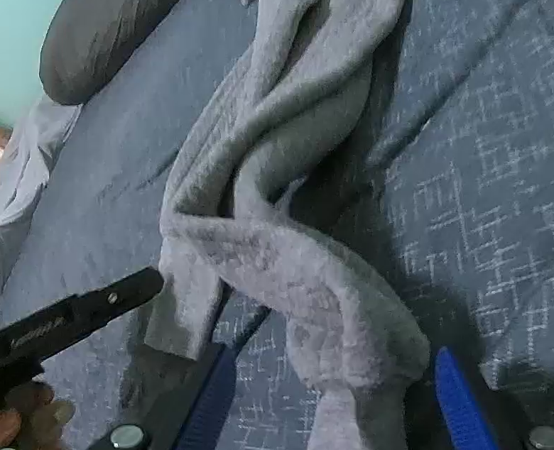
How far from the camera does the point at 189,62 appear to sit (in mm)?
551

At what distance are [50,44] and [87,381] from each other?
1027 mm

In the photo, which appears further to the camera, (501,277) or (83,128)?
(83,128)

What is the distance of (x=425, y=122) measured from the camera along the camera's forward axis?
0.653ft

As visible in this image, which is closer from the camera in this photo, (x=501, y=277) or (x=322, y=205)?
(x=501, y=277)

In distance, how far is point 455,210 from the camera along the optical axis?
16.7 cm

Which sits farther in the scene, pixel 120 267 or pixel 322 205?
pixel 120 267

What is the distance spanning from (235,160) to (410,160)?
0.08 metres

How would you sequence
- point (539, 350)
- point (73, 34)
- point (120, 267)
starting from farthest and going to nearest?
point (73, 34) → point (120, 267) → point (539, 350)

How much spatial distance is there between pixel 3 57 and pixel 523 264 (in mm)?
1887

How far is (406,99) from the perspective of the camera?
212mm

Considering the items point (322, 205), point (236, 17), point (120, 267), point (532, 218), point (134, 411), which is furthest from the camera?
point (236, 17)

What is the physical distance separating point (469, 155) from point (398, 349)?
93mm

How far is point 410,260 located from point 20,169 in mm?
1438

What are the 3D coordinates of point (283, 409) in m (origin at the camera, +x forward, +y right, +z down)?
(0.195, 0.001, 0.087)

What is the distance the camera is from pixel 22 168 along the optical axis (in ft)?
4.13

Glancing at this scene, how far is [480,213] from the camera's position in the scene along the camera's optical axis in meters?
0.16

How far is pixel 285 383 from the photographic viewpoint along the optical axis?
0.20 metres

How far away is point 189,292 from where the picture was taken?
283 millimetres

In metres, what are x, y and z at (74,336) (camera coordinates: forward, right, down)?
(0.213, -0.111, 0.058)

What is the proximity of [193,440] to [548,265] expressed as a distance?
0.12 m

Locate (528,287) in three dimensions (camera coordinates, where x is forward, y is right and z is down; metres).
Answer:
(0.131, 0.086, 0.021)

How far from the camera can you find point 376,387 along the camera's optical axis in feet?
0.41
